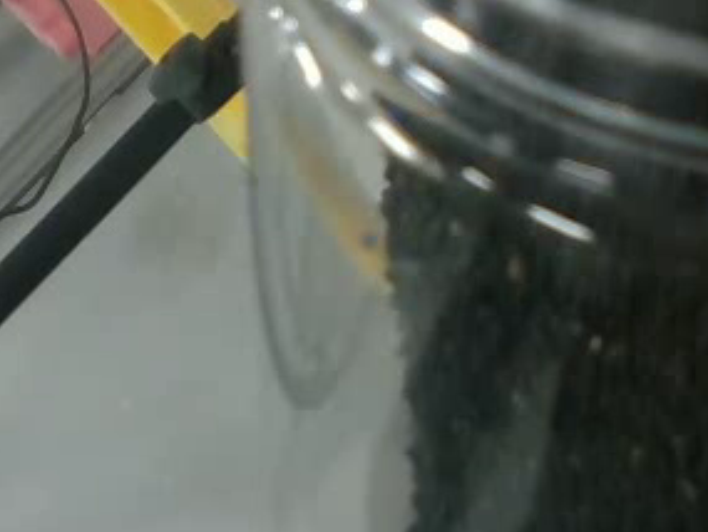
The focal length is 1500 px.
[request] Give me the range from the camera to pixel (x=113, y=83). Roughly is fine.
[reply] 204cm, roughly.
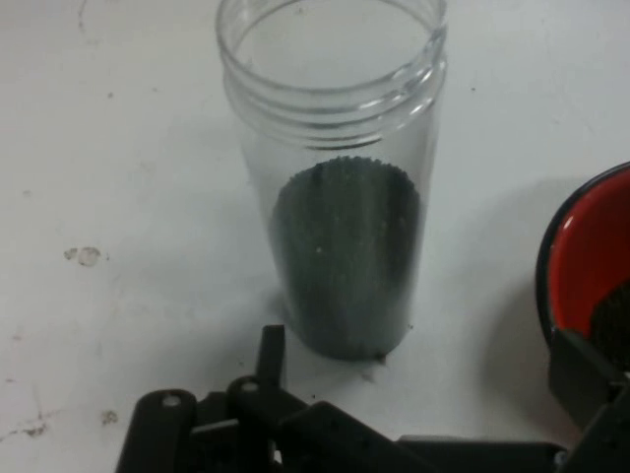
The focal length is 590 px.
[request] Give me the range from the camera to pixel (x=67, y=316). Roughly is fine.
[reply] 32cm, roughly.
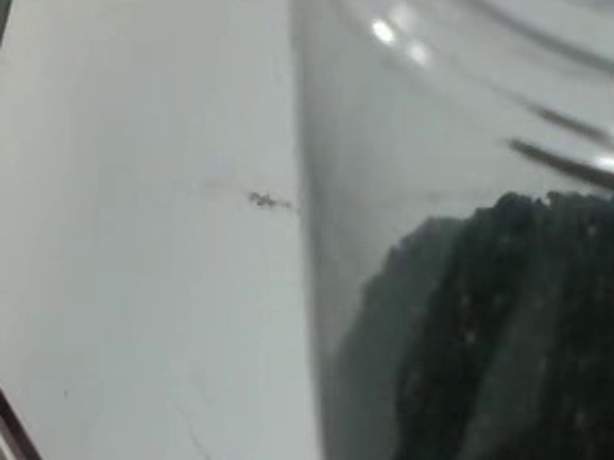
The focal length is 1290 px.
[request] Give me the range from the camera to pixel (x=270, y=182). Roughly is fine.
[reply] 52cm, roughly.
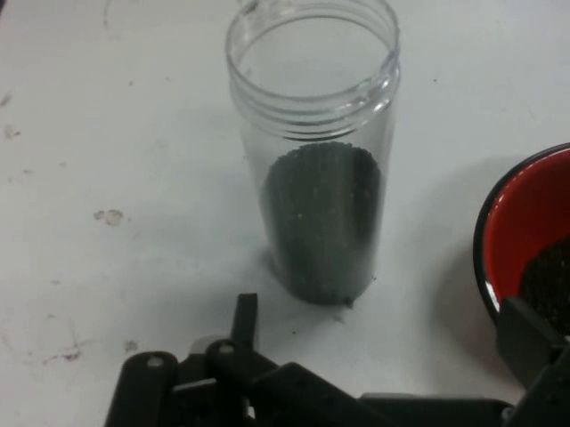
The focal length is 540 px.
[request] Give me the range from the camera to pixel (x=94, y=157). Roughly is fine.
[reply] 40cm, roughly.
